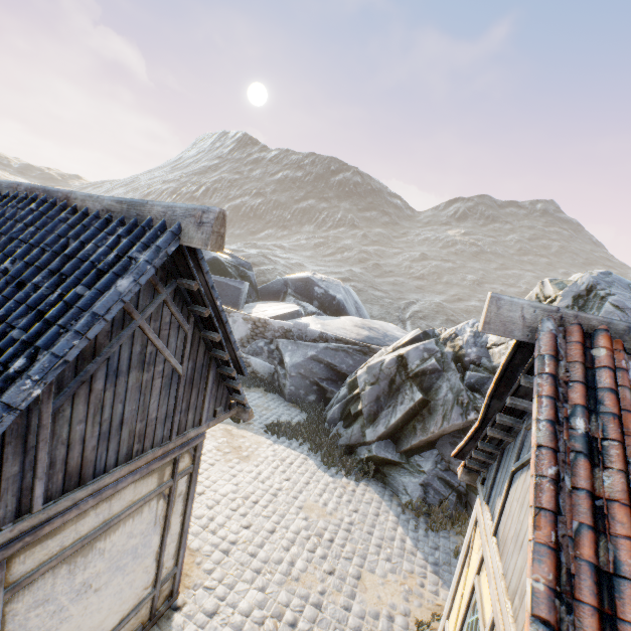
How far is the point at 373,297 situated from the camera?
1830 inches

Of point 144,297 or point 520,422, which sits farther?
point 520,422

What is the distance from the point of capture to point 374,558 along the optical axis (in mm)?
6981

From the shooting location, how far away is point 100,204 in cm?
353

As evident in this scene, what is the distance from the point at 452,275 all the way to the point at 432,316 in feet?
74.1

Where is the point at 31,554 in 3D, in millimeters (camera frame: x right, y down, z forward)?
(-2630, 2211, 2984)

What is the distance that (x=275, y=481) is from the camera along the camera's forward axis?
8791mm

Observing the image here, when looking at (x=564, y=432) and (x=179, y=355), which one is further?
(x=179, y=355)

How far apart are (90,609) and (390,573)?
5.47m

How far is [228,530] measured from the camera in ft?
22.7

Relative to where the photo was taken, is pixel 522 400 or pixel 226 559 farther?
pixel 226 559

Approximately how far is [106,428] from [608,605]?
4172 mm

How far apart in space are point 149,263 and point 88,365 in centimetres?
119

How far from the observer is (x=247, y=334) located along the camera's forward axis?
55.6ft

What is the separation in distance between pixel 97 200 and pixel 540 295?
461 inches

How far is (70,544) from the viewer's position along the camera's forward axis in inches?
132

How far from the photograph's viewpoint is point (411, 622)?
5769 millimetres

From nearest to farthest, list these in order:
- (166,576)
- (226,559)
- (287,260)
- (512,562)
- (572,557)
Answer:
(572,557), (512,562), (166,576), (226,559), (287,260)

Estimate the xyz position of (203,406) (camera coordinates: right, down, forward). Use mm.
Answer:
(-1697, 1376, 4891)

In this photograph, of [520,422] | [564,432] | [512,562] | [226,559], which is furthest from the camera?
[226,559]

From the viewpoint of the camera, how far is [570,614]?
169cm

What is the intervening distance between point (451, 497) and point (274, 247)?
2424 inches

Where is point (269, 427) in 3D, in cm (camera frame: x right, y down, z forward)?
(-163, 394, 1135)
